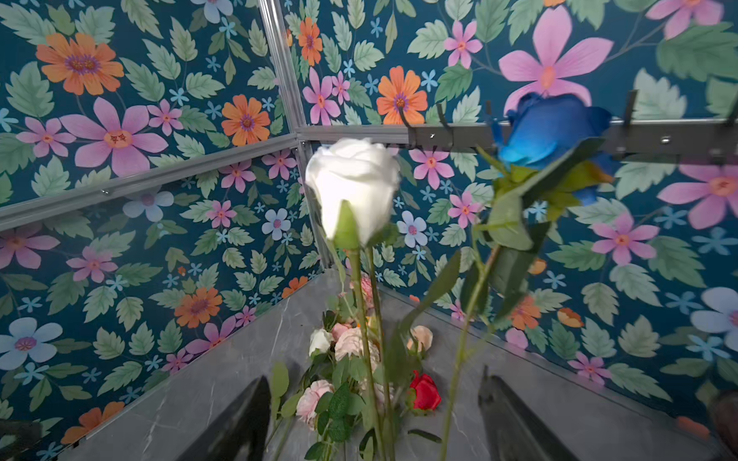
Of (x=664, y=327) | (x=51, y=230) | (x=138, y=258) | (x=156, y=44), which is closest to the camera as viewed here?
(x=664, y=327)

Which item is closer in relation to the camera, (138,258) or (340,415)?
(340,415)

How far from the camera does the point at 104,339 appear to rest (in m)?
0.600

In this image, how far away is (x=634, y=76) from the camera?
32.3 centimetres

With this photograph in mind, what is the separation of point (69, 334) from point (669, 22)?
1015 millimetres

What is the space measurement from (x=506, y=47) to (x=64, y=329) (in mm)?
898

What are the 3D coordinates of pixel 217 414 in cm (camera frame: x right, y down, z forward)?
(-28.6, 32.6, 54.1)

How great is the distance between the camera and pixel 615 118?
347 mm

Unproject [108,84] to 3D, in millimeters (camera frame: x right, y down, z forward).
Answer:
(-477, -250, 527)

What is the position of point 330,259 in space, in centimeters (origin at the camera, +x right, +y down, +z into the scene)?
(-12.5, 9.2, 96.0)

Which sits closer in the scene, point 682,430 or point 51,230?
point 682,430

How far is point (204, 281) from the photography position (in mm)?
720

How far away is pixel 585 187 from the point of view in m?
0.158

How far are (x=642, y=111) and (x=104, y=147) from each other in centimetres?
85.1

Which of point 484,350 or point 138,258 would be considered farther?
point 138,258

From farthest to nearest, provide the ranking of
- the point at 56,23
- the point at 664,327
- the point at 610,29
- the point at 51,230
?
the point at 51,230
the point at 56,23
the point at 664,327
the point at 610,29

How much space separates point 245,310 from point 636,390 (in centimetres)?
86.7

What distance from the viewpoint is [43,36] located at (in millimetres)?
465

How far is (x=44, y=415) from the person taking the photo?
1.825 ft

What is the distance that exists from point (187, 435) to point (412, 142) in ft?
2.113

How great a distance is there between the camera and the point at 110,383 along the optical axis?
62.0 centimetres

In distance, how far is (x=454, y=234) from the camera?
1.948 feet

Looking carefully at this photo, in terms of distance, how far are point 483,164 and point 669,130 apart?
0.762 feet
